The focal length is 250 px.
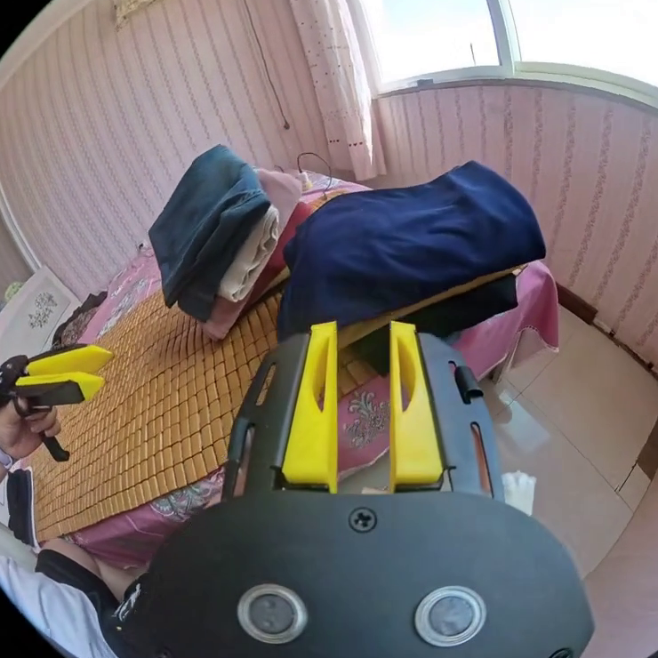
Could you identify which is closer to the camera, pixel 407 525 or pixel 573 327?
pixel 407 525

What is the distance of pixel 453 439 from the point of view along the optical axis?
0.06 meters

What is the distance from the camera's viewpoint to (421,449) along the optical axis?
61 mm

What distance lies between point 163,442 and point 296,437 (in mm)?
453

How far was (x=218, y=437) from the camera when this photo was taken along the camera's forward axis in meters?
0.35

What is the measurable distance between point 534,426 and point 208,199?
1059 millimetres

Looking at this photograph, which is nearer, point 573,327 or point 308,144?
point 573,327

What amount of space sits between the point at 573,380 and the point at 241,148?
245.8cm

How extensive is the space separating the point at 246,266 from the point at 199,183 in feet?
0.72

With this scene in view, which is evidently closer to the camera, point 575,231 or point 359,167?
point 575,231

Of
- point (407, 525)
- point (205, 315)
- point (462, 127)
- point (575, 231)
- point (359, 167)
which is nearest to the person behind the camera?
point (407, 525)

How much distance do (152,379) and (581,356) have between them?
1.40 meters

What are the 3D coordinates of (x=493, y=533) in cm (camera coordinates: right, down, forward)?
(3.3, 4.4, 3.5)

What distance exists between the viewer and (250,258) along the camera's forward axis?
1.362ft

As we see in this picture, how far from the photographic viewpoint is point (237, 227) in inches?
14.54

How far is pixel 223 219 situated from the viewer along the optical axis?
13.87 inches

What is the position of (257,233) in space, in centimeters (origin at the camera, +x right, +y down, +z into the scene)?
(-12.2, -15.7, 39.2)

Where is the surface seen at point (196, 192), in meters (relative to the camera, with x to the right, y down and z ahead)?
(-0.278, -0.271, 0.429)

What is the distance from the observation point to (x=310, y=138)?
1.71 m

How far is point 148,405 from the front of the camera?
44.5 cm

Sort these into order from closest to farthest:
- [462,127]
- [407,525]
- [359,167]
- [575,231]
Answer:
[407,525], [575,231], [462,127], [359,167]

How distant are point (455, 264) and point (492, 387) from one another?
0.71m

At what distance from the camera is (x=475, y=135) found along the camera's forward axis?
31.82 inches
